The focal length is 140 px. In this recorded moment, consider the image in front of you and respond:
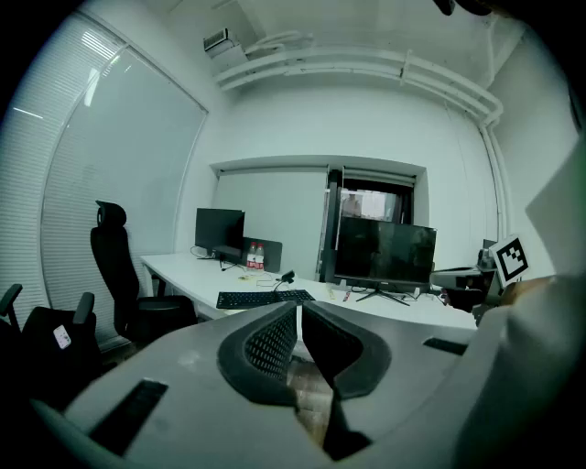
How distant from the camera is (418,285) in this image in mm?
646

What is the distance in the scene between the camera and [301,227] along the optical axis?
1.197m

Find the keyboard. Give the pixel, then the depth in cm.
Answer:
[265, 298], 57.1 cm

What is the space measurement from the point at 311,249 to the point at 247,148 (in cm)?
117.0

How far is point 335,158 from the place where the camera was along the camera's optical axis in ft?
3.444

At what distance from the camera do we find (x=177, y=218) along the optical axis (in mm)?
1087

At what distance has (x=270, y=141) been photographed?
1159mm

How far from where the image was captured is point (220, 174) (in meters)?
1.461

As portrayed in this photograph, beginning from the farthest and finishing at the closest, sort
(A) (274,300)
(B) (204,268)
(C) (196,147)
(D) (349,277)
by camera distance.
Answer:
(C) (196,147)
(B) (204,268)
(D) (349,277)
(A) (274,300)

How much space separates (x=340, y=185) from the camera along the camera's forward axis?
1.226 metres

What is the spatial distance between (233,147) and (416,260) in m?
1.858

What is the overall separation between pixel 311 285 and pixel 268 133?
1.422m

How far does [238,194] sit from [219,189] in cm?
30.9

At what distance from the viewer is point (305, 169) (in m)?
1.218

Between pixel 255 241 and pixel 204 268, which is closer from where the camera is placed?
pixel 204 268

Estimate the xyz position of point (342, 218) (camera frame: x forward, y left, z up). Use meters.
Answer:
(0.750, -0.272, 0.091)

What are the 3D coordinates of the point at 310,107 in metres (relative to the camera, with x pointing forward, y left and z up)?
(1.089, -0.162, 1.275)

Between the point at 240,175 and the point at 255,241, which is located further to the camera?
the point at 240,175
